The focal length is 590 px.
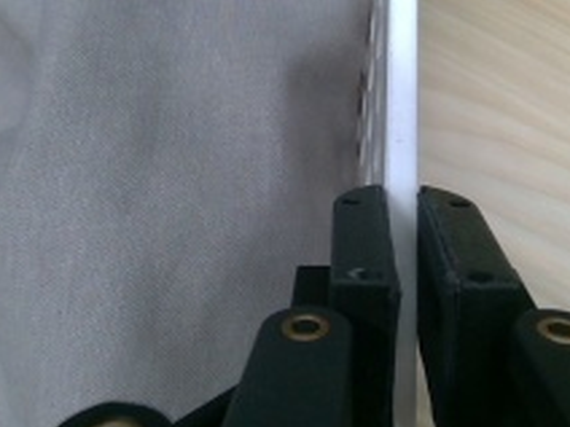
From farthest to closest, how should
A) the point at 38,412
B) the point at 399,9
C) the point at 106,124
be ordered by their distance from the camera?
1. the point at 106,124
2. the point at 38,412
3. the point at 399,9

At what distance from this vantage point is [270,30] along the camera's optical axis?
0.200 m

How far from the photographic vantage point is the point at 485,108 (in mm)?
187

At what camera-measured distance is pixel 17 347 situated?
0.575 feet

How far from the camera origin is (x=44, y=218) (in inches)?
7.20

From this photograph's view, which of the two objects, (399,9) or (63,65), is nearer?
(399,9)

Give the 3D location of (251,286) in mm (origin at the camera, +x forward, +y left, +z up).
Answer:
(179, 10, -22)

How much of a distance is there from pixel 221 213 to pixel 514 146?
96mm

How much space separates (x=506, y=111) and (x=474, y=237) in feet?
0.397

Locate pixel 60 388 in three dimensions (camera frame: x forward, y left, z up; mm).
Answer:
(172, 62, -49)

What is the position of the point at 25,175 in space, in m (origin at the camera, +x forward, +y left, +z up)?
(0.187, 0.079, 0.012)

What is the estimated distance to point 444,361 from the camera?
7.3cm

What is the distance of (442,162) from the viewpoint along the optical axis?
0.183 metres

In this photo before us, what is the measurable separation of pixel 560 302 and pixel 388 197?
0.103 meters

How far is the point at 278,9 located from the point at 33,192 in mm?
99

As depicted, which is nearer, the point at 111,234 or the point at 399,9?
the point at 399,9

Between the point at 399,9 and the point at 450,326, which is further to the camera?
the point at 399,9

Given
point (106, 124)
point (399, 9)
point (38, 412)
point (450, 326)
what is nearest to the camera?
point (450, 326)

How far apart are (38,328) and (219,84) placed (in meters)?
0.092

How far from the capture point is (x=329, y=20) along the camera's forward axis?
0.199 m

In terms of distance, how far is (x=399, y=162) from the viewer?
0.094 meters

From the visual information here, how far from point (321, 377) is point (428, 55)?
0.157m

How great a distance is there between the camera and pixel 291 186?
0.608 ft
